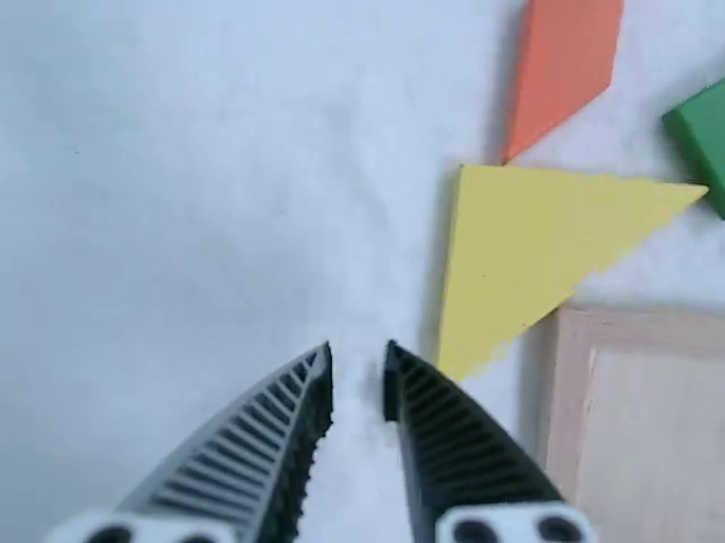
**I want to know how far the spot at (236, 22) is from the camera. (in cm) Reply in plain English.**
The depth of the spot at (236, 22) is 15.6 centimetres.

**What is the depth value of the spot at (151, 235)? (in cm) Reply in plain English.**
The spot at (151, 235) appears at a camera distance of 16.4 centimetres.

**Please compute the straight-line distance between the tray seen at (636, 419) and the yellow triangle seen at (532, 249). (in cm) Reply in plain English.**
Straight-line distance, the tray seen at (636, 419) to the yellow triangle seen at (532, 249): 6.0 centimetres.

